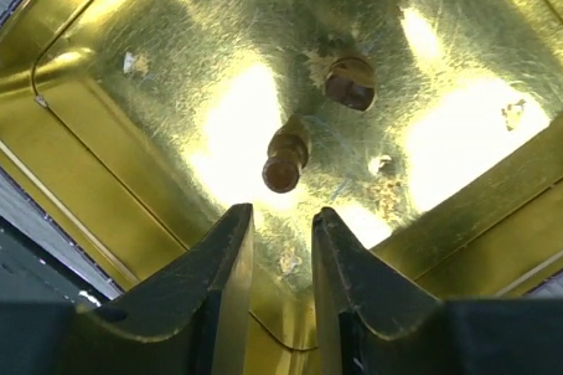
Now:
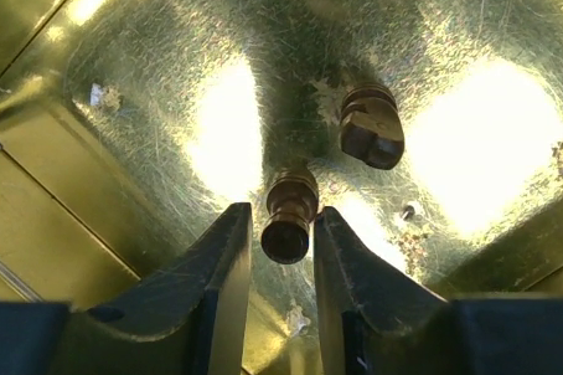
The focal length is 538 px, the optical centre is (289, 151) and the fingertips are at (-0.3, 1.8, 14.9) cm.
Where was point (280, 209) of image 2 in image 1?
[276, 154]
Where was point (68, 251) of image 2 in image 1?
[100, 189]
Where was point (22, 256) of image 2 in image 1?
[65, 187]
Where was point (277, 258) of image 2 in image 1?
[273, 188]
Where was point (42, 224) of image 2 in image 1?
[79, 167]
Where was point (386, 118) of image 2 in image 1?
[361, 72]
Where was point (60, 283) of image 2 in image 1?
[93, 211]
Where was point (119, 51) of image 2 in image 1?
[149, 25]
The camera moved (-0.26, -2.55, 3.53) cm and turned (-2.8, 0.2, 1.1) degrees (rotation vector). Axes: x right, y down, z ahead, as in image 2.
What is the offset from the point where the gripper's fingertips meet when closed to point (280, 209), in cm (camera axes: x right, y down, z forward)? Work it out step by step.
Same point in image 1: (276, 154)
Lens distortion: small
Without the rotation = (276, 154) rotated by (2.8, -0.2, -1.1) degrees = (274, 128)
Disparity in y = 128 - 209 = -81 px
Pixels from centre = 128 - 151 = -23 px
Depth = (focal length · move down - pixels from centre · move ahead) / disparity = (538 · (-2.55) - (-23) · 3.53) / (-81) = (-1371.9 - (-81.19)) / (-81) = -1290.71 / (-81) = 15.9 cm
Right of the camera = (x - centre x) · depth / focal length = (280 - 289) · 15.9 / 538 = -0.3 cm
Down from the camera = (y - centre y) · depth / focal length = (209 - 151) · 15.9 / 538 = 1.7 cm
From the fingertips = (right, down, depth) - fingertips = (-0.3, 1.7, 15.9) - (-0.3, 1.8, 14.9) = (0.0, -0.1, 1.0) cm
Between the fingers? maybe
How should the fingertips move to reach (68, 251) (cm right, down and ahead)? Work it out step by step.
Same point in image 1: (100, 189)
Lens distortion: small
Without the rotation = (100, 189) rotated by (2.8, -0.2, -1.1) degrees = (99, 166)
Disparity in y = 166 - 251 = -85 px
Pixels from centre = 166 - 151 = 15 px
Depth = (focal length · move down - pixels from centre · move ahead) / disparity = (538 · (-2.55) - 15 · 3.53) / (-85) = (-1371.9 - 52.95) / (-85) = -1424.85 / (-85) = 16.8 cm
Right of the camera = (x - centre x) · depth / focal length = (68 - 289) · 16.8 / 538 = -6.9 cm
Down from the camera = (y - centre y) · depth / focal length = (251 - 151) · 16.8 / 538 = 3.1 cm
From the fingertips = (right, down, depth) - fingertips = (-6.9, 3.1, 16.8) - (-0.3, 1.8, 14.9) = (-6.6, 1.3, 1.9) cm
Between the fingers? no
